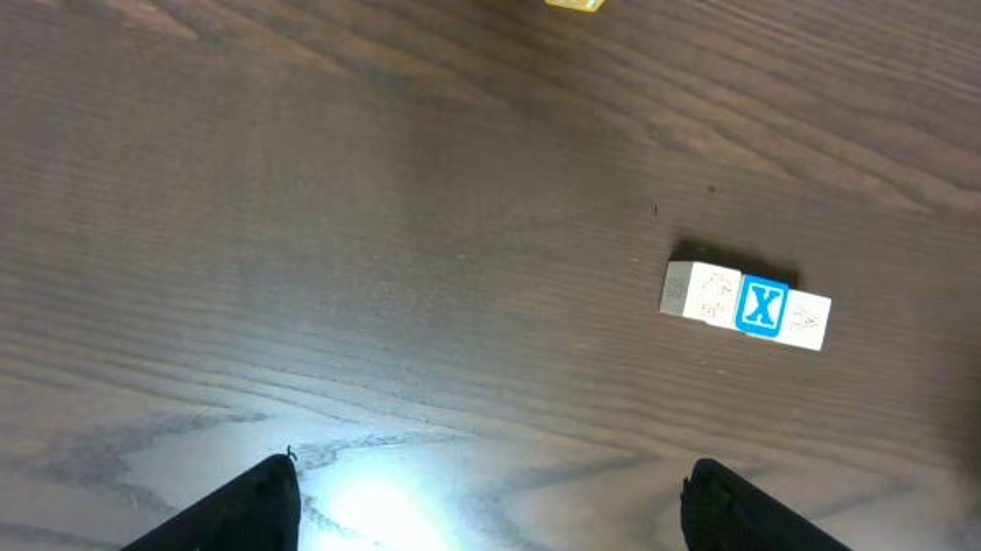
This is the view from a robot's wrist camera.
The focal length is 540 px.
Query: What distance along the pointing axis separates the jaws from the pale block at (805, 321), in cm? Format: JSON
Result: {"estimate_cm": 19.1}
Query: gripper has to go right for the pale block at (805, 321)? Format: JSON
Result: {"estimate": true}
